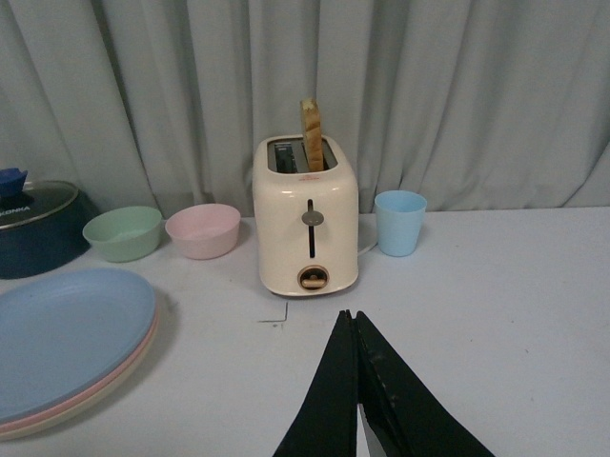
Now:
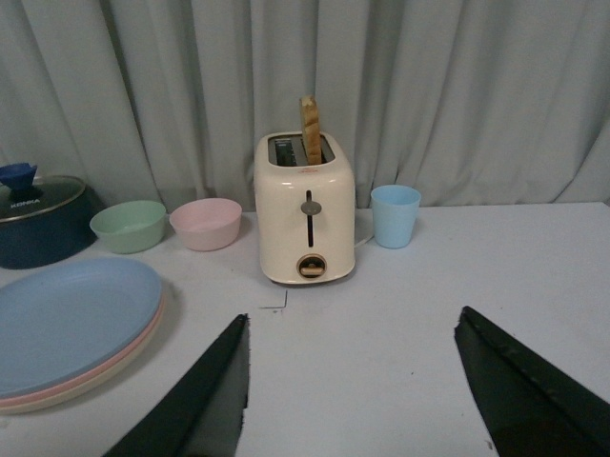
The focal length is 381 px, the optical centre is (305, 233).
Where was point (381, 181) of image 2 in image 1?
[385, 185]
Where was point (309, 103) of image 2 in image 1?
[310, 106]
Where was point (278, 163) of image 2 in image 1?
[278, 169]
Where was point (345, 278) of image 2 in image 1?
[348, 289]
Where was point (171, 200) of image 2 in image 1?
[167, 205]
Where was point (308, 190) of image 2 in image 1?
[309, 199]
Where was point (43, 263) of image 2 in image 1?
[34, 272]
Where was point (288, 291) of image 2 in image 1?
[288, 303]
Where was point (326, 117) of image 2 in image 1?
[328, 120]
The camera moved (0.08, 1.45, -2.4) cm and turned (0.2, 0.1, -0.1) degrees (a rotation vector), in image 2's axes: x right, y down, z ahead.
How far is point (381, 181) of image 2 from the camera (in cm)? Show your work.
In image 1: (385, 185)
Lens distortion: small
Without the rotation = (385, 185) rotated by (-0.2, -0.1, 0.1) degrees = (384, 187)
Parallax in y = 187 - 181 = 6 px, too small to triangulate
Estimated depth ~ 68.9 cm
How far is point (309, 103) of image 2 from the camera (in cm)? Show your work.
In image 1: (310, 106)
Lens distortion: small
Without the rotation = (310, 106) rotated by (-0.2, -0.1, 0.1) degrees = (310, 107)
Parallax in y = 107 - 103 = 4 px, too small to triangulate
Estimated depth ~ 50.7 cm
